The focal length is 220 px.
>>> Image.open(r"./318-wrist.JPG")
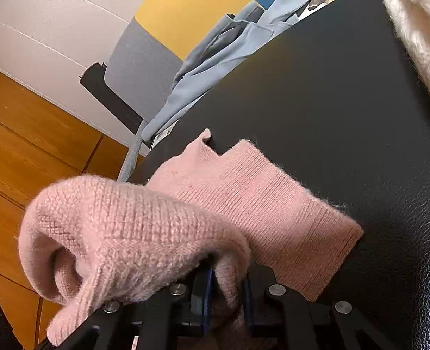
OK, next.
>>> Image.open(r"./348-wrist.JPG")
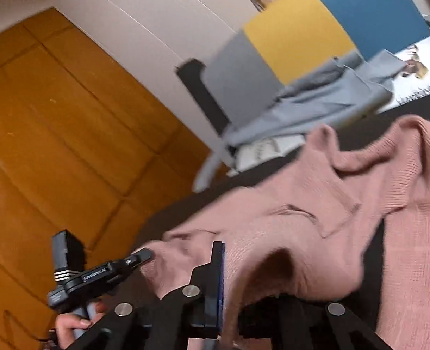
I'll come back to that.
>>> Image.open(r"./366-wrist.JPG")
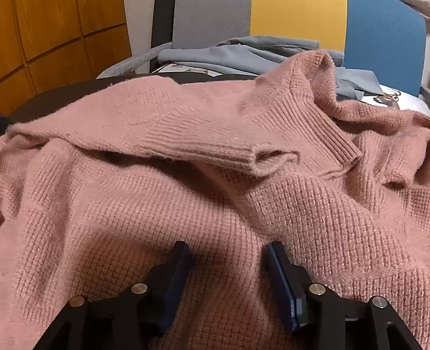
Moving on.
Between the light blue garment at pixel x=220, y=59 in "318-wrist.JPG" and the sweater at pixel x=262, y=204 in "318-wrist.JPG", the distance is 629 millimetres.
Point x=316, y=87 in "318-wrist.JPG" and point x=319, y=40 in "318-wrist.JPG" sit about 83 millimetres from each other.
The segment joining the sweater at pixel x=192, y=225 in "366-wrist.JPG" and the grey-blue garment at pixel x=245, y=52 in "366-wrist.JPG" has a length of 695 millimetres.
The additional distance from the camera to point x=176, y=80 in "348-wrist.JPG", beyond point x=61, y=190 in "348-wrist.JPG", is 488 millimetres.
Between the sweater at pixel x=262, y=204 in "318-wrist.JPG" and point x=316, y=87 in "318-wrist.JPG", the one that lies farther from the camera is point x=316, y=87 in "318-wrist.JPG".
